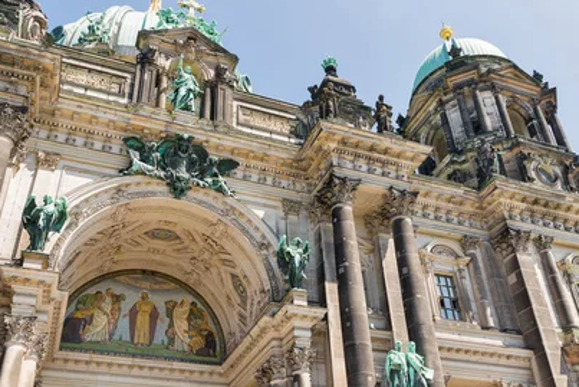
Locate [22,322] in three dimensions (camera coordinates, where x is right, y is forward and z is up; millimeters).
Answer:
(-6458, 13641, -3124)

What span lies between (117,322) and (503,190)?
612 inches

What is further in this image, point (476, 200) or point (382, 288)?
point (476, 200)

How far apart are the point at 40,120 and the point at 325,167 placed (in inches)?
364

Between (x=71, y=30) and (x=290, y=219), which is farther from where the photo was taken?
(x=71, y=30)

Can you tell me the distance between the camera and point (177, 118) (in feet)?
63.7

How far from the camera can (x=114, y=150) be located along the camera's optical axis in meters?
18.4

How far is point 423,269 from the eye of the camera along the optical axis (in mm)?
21137

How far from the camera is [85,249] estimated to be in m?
18.5

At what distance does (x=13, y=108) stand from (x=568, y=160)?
23325mm

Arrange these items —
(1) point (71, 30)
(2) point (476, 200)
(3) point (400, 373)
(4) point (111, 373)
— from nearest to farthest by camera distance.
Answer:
(3) point (400, 373) < (4) point (111, 373) < (2) point (476, 200) < (1) point (71, 30)

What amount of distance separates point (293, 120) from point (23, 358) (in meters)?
13.0

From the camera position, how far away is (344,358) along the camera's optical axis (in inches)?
643

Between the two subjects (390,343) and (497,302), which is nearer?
(390,343)

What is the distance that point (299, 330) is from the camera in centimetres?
1620

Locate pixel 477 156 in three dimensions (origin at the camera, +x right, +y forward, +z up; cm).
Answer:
(819, 2553, 161)

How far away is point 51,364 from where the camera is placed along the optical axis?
715 inches

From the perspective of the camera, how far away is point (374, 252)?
65.4ft

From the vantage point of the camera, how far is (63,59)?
20329 millimetres

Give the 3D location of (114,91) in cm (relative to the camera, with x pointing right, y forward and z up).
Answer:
(-617, 2041, 358)

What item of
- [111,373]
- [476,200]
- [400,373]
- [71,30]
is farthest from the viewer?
[71,30]

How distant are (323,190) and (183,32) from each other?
29.2 feet

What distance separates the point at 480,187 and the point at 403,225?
583 cm
